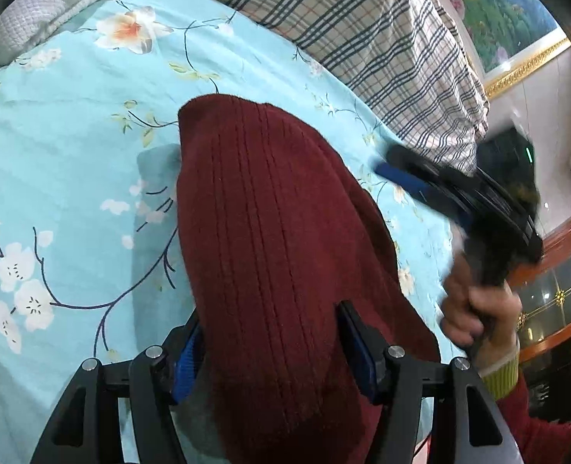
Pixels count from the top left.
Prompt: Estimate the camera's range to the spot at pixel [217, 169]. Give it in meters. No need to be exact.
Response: About 0.11 m

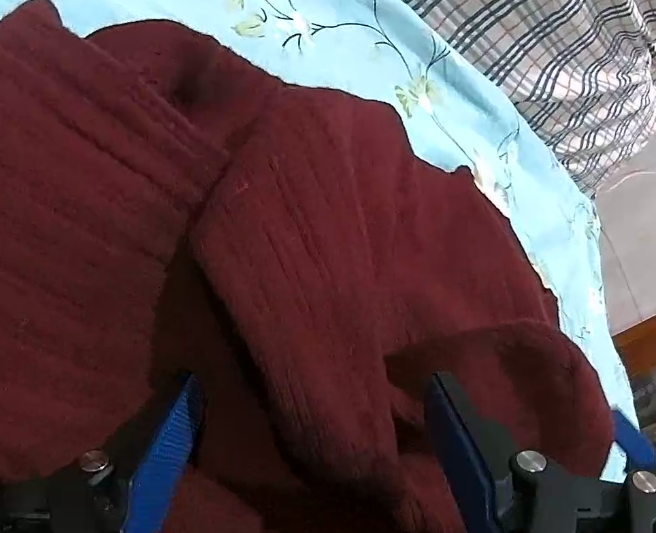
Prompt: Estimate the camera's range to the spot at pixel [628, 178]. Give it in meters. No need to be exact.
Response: About 1.18 m

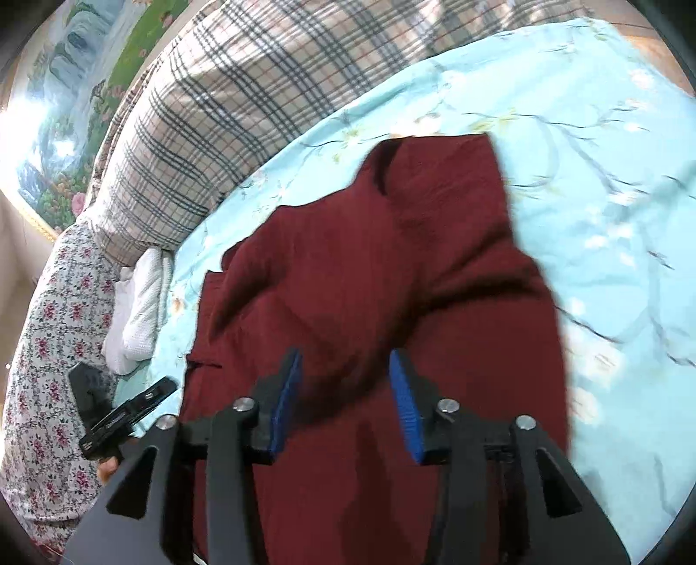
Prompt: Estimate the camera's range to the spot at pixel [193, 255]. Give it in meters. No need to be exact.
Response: About 0.57 m

